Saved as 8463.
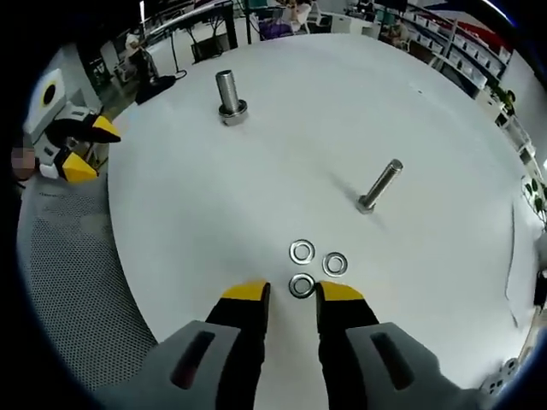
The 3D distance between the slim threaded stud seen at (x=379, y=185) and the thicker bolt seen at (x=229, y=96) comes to 17.6 centimeters.
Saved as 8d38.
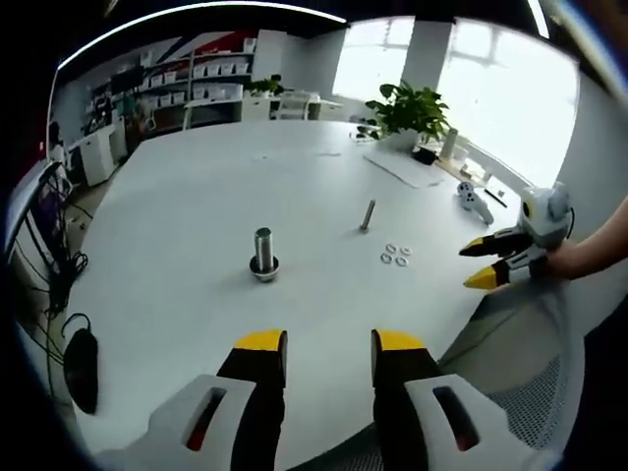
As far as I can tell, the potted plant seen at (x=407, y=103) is 75.8 centimeters from the camera.
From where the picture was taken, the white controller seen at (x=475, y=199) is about 49.8 centimeters away.
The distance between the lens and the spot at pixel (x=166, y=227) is 29.1 centimeters.
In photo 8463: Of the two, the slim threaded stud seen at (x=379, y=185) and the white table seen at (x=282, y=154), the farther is the white table.
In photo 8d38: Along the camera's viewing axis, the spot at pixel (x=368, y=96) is 309.6 centimeters out.
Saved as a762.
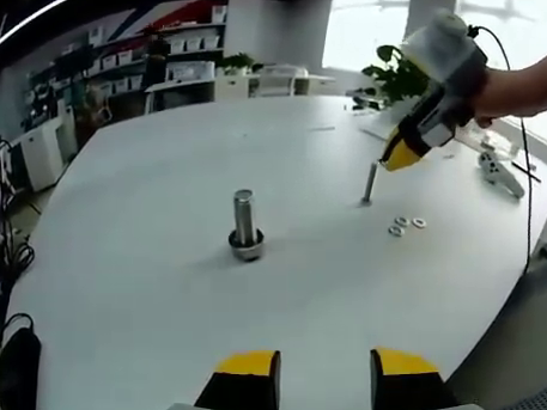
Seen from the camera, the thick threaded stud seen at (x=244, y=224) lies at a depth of 23.6 centimeters.
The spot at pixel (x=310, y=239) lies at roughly 27.9 centimeters from the camera.
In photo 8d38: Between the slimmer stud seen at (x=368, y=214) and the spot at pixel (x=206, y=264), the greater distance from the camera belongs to the slimmer stud seen at (x=368, y=214).
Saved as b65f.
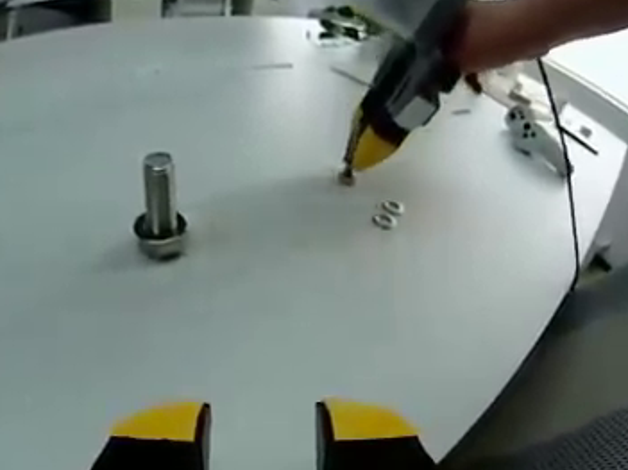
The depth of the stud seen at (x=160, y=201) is 21.5 centimeters.
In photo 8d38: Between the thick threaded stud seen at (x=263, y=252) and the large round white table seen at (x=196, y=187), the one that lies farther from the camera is the large round white table.
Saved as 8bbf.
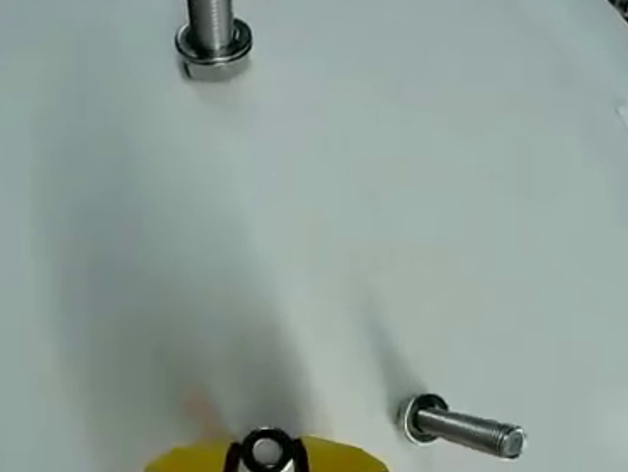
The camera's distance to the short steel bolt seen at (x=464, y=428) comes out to 9.4 centimeters.
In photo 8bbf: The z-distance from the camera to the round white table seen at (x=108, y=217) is 13.0 centimeters.
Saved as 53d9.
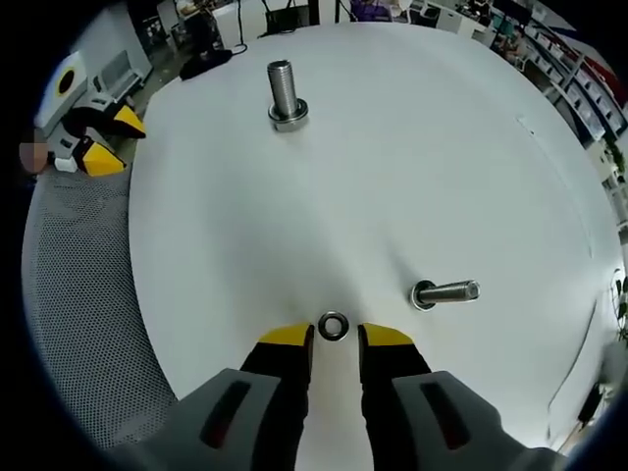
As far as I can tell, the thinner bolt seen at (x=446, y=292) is 9.1 centimeters from the camera.
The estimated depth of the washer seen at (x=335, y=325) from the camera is 12.5 centimeters.
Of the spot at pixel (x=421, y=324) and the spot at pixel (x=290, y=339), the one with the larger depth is the spot at pixel (x=421, y=324).
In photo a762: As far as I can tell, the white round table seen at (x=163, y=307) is 20.2 centimeters from the camera.
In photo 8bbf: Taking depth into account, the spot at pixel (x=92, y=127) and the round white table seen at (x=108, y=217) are 5.1 centimeters apart.
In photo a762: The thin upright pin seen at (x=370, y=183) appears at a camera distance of 32.8 centimeters.
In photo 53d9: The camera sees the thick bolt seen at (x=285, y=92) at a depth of 13.9 centimeters.
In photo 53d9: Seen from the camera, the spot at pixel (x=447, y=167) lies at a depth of 16.2 centimeters.
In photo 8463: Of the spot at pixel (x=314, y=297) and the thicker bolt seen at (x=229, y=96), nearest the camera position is the spot at pixel (x=314, y=297).
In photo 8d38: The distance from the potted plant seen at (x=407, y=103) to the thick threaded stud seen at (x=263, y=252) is 96.0 centimeters.
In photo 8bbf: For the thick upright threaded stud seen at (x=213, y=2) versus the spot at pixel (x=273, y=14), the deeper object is the spot at pixel (x=273, y=14).
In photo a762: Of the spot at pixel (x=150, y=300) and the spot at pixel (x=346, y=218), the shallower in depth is the spot at pixel (x=150, y=300).
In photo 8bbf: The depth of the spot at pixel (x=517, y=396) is 14.0 centimeters.
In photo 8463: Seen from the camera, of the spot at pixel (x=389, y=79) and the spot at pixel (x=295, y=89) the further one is the spot at pixel (x=389, y=79).
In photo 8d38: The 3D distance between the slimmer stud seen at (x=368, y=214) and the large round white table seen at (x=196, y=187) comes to 36.0 centimeters.
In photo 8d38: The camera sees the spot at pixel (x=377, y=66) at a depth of 265.0 centimeters.
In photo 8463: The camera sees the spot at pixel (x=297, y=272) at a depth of 12.8 centimeters.
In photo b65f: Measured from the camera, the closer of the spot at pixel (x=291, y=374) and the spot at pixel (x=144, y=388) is the spot at pixel (x=144, y=388).
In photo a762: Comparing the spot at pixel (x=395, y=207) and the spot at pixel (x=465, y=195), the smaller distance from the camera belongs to the spot at pixel (x=395, y=207).
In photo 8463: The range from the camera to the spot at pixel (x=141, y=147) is 20.1 centimeters.
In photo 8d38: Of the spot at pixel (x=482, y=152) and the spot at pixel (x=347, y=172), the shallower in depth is the spot at pixel (x=347, y=172).
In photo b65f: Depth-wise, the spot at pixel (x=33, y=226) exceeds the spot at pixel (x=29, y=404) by 9.1 centimeters.
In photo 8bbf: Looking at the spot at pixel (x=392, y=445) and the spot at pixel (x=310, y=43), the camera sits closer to the spot at pixel (x=392, y=445).
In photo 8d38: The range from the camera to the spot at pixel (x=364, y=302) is 24.4 centimeters.
